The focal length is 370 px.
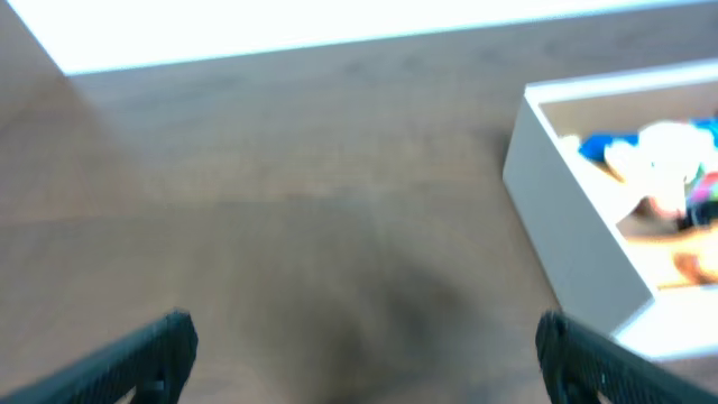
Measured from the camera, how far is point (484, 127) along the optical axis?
423 mm

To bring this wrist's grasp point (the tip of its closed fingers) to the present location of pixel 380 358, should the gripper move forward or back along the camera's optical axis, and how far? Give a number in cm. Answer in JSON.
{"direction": "forward", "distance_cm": 17.5}

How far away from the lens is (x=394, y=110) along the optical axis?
46.3 cm

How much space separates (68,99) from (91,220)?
0.313 m

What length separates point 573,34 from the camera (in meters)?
0.534

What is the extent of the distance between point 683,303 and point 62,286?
475 mm

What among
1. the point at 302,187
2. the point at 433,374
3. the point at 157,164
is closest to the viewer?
the point at 433,374

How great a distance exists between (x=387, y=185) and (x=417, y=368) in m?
0.182

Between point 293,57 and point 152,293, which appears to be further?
point 293,57

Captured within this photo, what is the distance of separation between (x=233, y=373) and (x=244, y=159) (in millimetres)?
244

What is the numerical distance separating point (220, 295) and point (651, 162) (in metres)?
0.356

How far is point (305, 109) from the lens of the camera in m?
0.487

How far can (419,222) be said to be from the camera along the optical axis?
347mm

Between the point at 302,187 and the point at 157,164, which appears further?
the point at 157,164

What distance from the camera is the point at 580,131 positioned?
0.329 m

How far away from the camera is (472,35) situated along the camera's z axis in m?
0.562

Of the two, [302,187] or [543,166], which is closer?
[543,166]

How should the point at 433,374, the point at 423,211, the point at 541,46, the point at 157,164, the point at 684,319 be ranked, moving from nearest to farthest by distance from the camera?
the point at 684,319 < the point at 433,374 < the point at 423,211 < the point at 157,164 < the point at 541,46

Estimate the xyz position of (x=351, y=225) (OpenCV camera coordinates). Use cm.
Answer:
(-1.0, 2.1, 35.3)

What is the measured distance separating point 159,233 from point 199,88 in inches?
11.00

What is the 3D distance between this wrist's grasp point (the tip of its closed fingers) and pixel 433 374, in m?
0.193

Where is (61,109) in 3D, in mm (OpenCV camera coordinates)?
(-468, -146, 561)

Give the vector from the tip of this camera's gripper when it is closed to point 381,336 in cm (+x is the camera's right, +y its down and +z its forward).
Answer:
(1.7, 6.9, 18.5)

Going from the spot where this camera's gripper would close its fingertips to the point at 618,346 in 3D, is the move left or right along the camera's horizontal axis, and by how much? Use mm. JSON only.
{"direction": "right", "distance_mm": 52}

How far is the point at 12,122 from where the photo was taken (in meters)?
0.551

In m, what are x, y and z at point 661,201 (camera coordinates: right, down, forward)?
(0.239, -0.001, 0.287)

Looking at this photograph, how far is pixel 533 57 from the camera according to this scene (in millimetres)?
505
